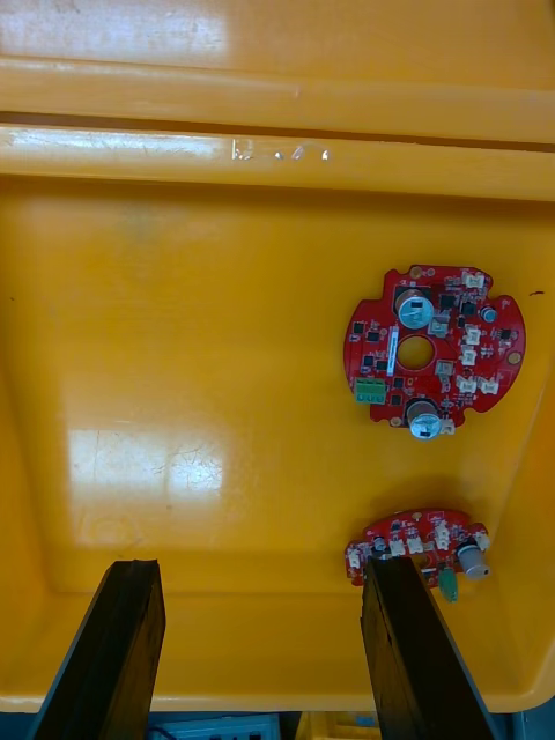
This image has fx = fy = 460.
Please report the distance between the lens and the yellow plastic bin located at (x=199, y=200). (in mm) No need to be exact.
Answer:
212
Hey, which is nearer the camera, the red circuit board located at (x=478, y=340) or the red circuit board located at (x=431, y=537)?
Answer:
red circuit board located at (x=478, y=340)
